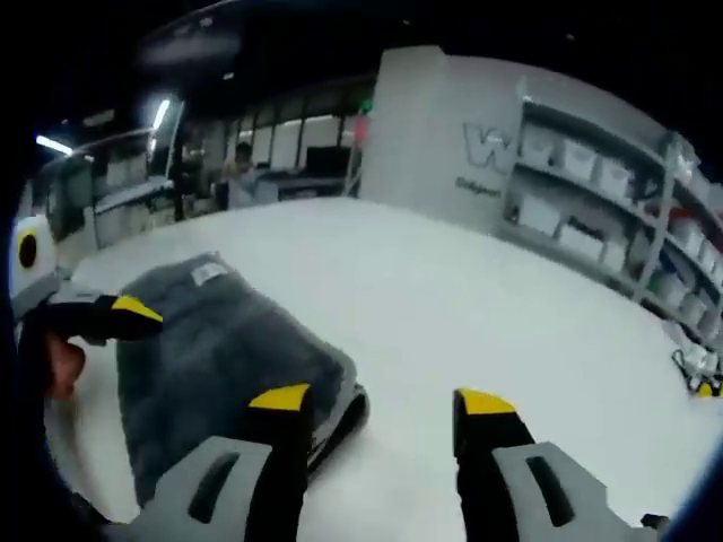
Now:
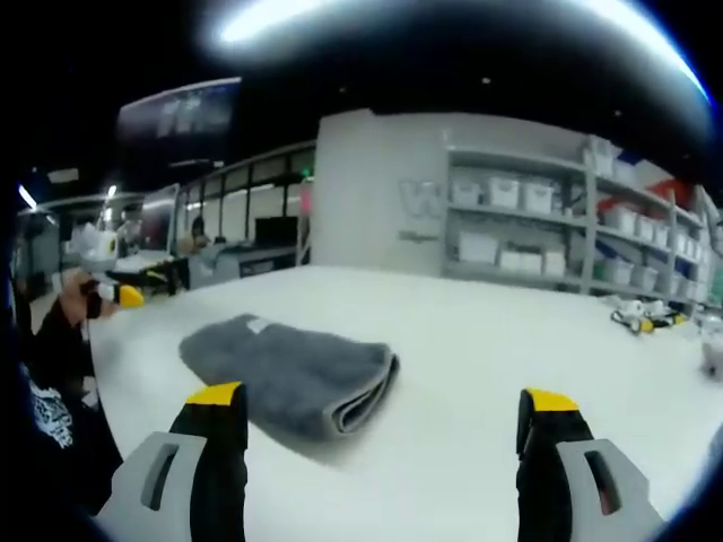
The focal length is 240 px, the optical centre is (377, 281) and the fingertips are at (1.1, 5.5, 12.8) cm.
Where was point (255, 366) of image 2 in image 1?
[172, 331]
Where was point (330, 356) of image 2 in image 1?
[260, 348]
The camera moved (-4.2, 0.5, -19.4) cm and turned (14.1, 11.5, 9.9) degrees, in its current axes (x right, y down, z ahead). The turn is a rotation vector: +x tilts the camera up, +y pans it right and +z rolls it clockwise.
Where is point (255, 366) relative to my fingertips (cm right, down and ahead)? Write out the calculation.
In image 1: (172, 331)
Lens distortion: too large to triangulate
Depth by eye: about 27.5 cm
Right of the camera: about -16.2 cm
Down from the camera: about 11.3 cm
Offset = (right, down, depth) - fingertips = (-16.2, 11.3, 27.5) - (1.1, 5.5, 12.8) = (-17.3, 5.8, 14.7) cm
Would closing now pinch that exact spot? no
